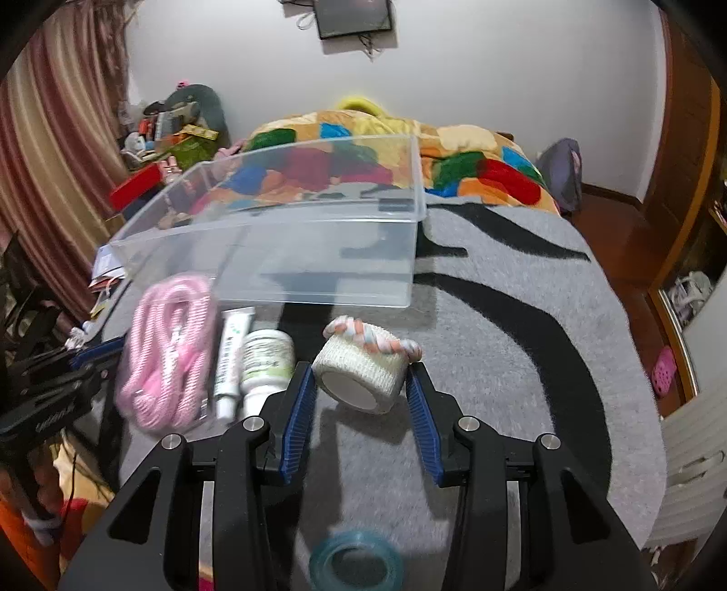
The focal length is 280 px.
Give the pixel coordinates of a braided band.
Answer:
(375,340)

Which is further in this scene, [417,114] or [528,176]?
[417,114]

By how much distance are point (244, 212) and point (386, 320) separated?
23.7 cm

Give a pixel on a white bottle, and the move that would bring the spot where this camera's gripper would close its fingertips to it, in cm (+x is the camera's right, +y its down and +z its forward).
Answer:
[266, 359], offset (-4.7, -0.7, 0.7)

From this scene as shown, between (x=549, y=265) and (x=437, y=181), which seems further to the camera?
(x=437, y=181)

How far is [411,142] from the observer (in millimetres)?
213

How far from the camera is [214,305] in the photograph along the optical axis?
17.4 centimetres

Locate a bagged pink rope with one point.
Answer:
(168, 355)

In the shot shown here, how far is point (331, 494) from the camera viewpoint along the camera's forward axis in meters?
0.11

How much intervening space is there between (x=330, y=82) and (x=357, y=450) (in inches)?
69.05

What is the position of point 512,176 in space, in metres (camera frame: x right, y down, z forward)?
(0.354, -0.284, 0.518)

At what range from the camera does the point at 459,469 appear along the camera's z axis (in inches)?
2.41

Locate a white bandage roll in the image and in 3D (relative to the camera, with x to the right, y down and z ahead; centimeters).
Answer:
(364, 371), at (0.3, 2.5, 10.1)

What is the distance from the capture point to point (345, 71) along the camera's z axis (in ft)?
3.89

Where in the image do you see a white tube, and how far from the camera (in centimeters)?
(232, 355), 15.9 centimeters

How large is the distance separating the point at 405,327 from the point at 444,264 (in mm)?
67

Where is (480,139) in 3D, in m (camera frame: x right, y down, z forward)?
(0.348, -0.456, 0.635)

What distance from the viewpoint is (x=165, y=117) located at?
3.876ft

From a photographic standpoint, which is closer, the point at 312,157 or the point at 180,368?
the point at 180,368

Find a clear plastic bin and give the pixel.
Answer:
(291, 246)

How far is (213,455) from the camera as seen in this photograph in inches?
2.55

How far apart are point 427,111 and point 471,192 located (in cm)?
121.3

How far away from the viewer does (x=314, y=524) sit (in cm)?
10.0
